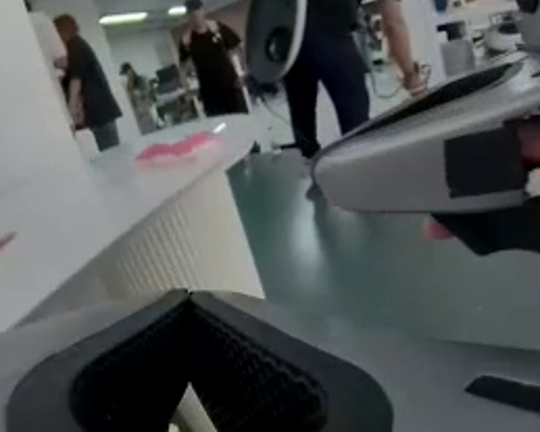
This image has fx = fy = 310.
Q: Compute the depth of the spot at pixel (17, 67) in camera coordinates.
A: 19.1 in
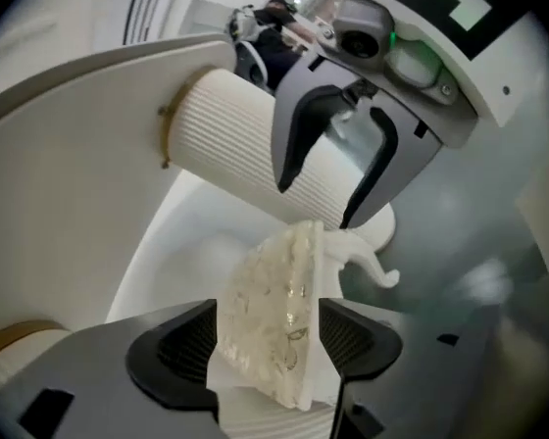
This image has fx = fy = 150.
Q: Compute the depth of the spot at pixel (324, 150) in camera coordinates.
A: 12.8 in
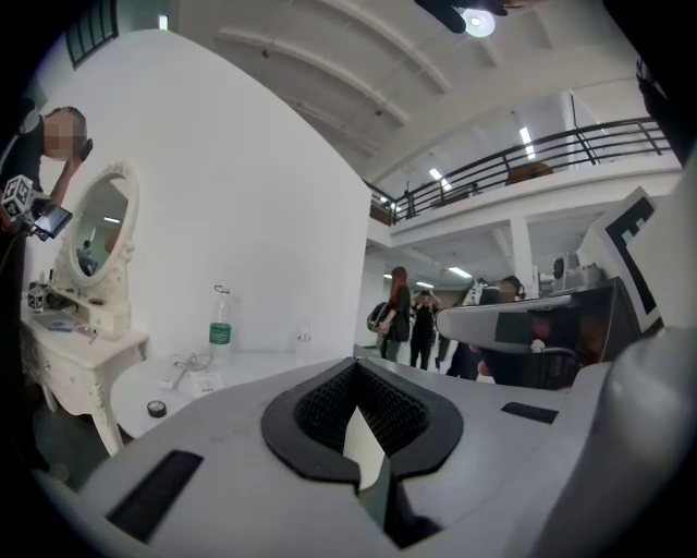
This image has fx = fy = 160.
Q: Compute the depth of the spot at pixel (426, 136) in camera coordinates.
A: 99.2 in
